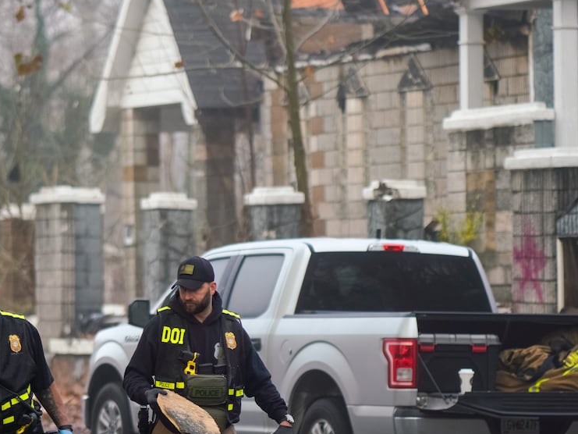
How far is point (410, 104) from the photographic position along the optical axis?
2649 cm

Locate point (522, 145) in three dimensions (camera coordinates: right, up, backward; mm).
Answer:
(2673, 818, -20044)

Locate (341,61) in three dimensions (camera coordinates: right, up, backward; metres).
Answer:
(0.74, 2.20, -24.82)

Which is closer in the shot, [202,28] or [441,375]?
[441,375]

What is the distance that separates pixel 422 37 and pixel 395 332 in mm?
14204

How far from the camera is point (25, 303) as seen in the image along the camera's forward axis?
3046 cm

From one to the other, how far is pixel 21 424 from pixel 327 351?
15.1 feet

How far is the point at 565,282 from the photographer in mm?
17152

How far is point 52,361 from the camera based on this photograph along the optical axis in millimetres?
25705

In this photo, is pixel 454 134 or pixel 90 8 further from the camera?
pixel 90 8

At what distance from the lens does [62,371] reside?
2559 centimetres

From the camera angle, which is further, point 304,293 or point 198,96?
point 198,96

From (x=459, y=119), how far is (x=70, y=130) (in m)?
27.9

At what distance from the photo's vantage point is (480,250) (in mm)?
20326

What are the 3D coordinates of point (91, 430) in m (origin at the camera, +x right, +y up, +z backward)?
(-1.79, -1.93, -15.81)

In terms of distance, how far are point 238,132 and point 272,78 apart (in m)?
10.5

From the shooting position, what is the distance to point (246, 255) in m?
14.1

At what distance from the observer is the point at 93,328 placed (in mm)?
25695

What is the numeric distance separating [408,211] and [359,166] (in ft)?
24.2

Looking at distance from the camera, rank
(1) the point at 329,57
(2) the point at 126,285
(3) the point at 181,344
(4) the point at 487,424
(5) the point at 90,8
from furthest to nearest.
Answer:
(5) the point at 90,8 > (2) the point at 126,285 > (1) the point at 329,57 > (4) the point at 487,424 > (3) the point at 181,344

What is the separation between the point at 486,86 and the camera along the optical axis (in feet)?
81.7

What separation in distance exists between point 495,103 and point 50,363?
25.4 feet

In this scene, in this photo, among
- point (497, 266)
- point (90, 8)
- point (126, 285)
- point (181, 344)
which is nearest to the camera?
point (181, 344)
